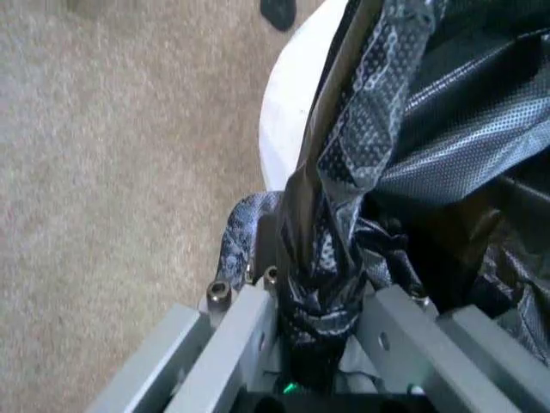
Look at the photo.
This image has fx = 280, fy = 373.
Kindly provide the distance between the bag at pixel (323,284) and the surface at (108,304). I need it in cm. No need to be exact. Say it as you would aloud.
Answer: Thirty-three centimetres
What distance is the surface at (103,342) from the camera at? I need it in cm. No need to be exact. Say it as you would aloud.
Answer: Thirty-two centimetres
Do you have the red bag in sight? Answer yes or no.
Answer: No
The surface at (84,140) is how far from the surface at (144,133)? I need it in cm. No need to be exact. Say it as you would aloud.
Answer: Six centimetres
